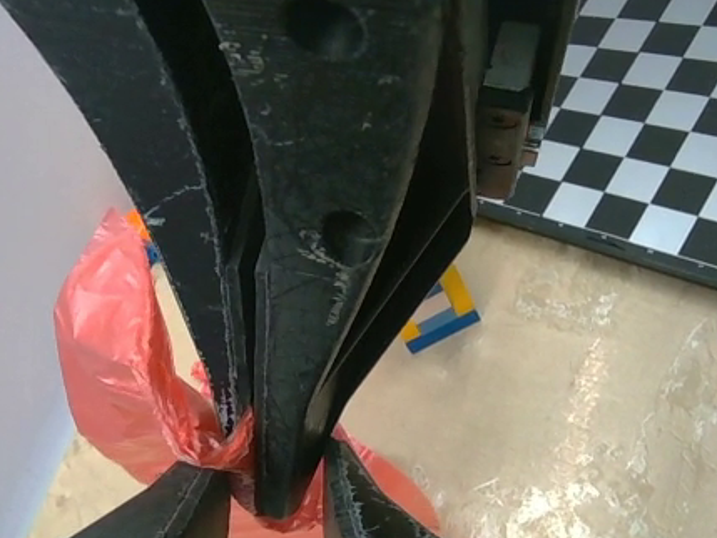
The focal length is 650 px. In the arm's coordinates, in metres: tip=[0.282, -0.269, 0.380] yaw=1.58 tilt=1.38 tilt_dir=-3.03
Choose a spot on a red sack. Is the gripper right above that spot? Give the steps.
Red sack: at (136, 410)
Spot straight below the gripper: (275, 452)
Offset right in the image ≈ -0.026 m
Offset up in the image ≈ 0.009 m
Image right, in the arm's axes = (cos(yaw), sin(yaw)) = (cos(1.58), sin(1.58)) = (-0.009, 1.000)
Image up, in the arm's axes = (-sin(yaw), cos(yaw)) = (-1.000, -0.009)
Move = offset right × image right + offset up × image up = -0.026 × (-0.009, 1.000) + 0.009 × (-1.000, -0.009) = (-0.009, -0.026) m
New position = tip + move = (0.282, -0.269) + (-0.009, -0.026) = (0.273, -0.295) m
Length of the move = √((-0.009)² + (-0.026)²) = 0.028 m
Lined up (within 0.02 m)? 0.028 ≥ 0.02, so no
